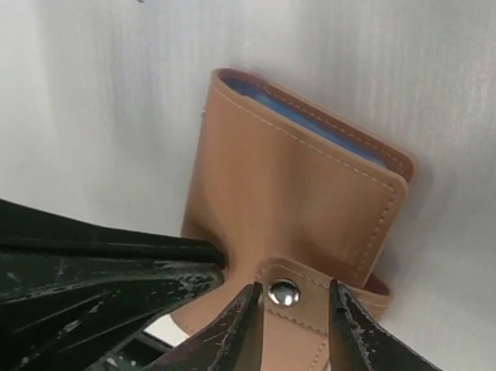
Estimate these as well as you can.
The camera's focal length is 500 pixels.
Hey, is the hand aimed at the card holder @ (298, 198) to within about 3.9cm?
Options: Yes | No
Yes
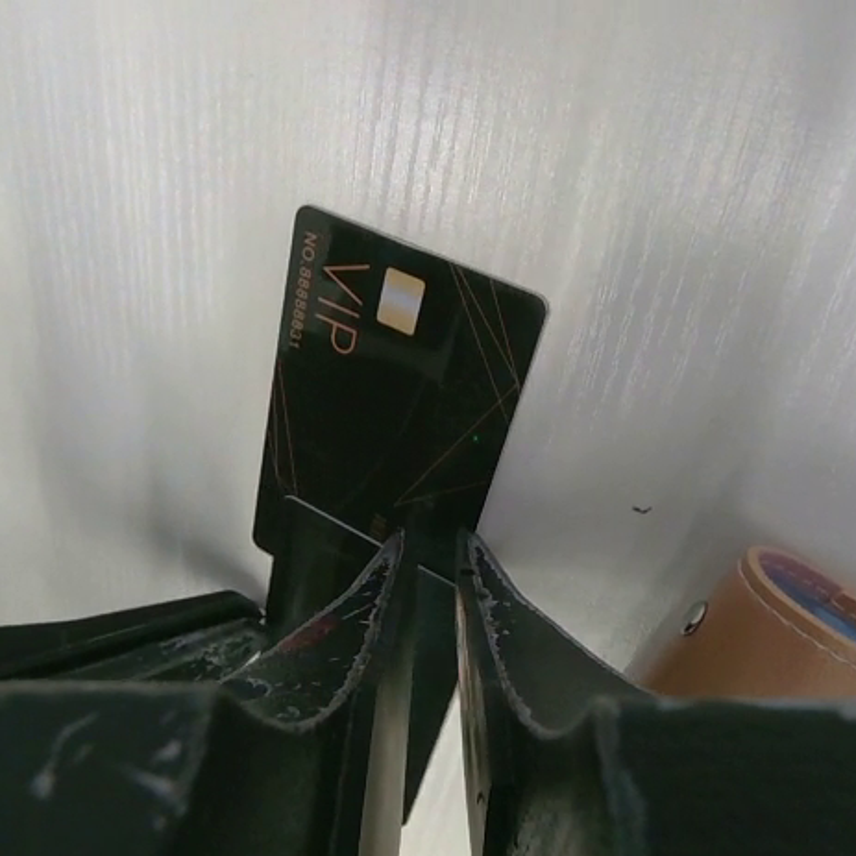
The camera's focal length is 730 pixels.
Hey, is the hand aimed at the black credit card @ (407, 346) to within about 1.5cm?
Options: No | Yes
No
